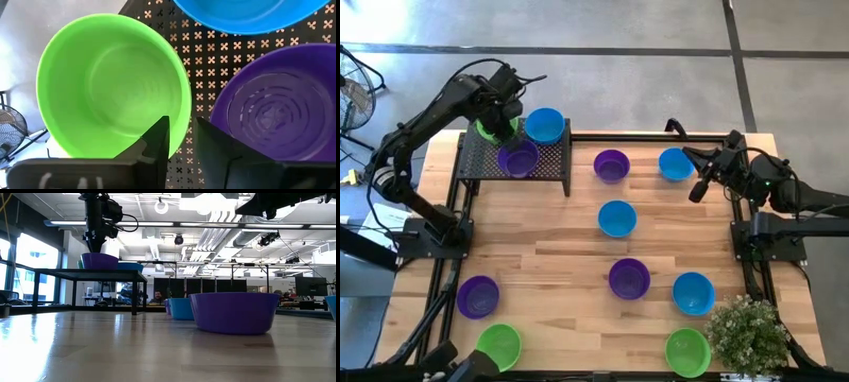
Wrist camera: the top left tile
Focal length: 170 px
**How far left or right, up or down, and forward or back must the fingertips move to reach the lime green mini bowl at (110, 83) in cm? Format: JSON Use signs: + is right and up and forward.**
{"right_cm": -7, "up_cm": 1, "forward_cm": 6}

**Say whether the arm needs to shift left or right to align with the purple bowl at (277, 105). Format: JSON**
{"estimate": "right"}

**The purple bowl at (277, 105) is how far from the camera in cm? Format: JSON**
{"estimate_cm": 16}

